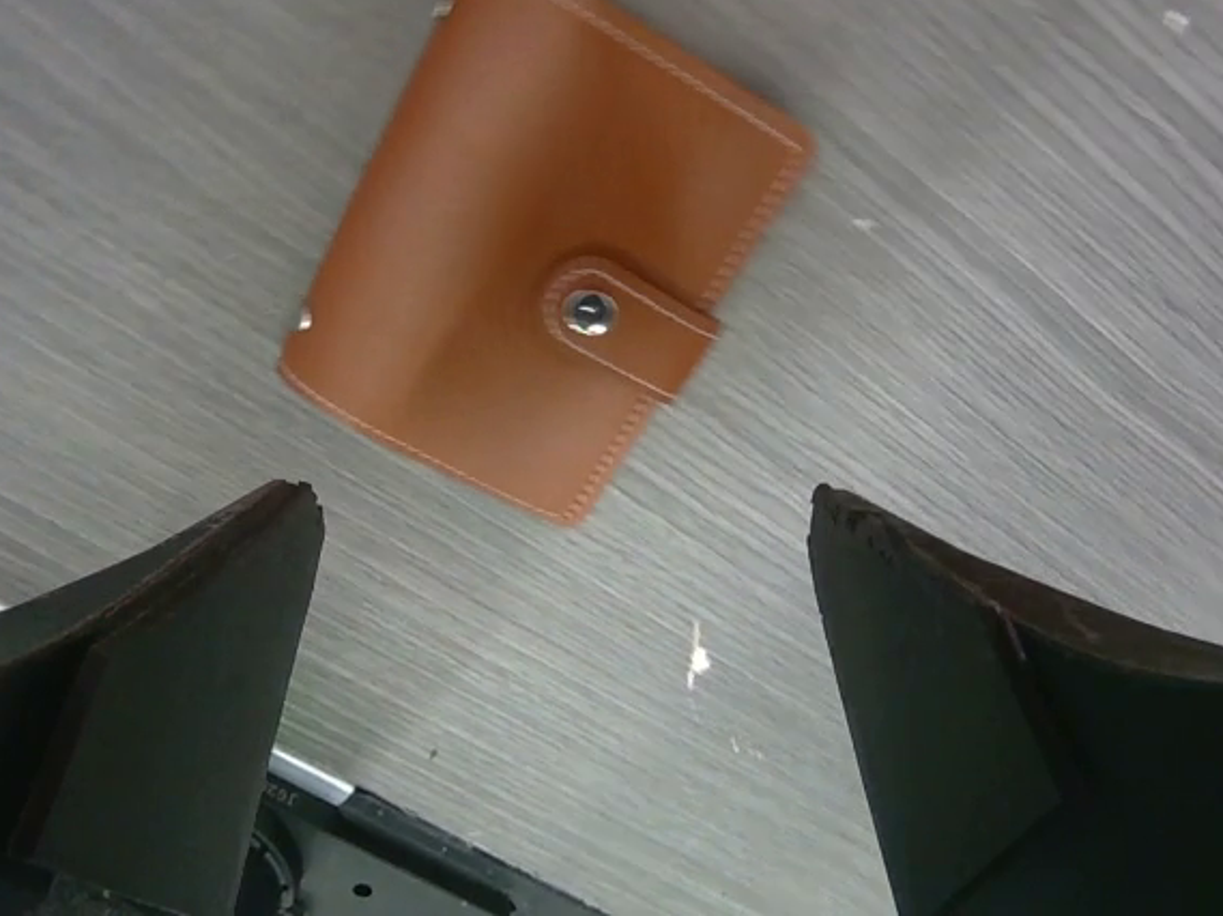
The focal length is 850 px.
The span of the small brown leather-like card holder at [570, 185] from edge to edge is 0.08 metres.
The small brown leather-like card holder at [570, 185] appears at a camera distance of 0.17 metres.
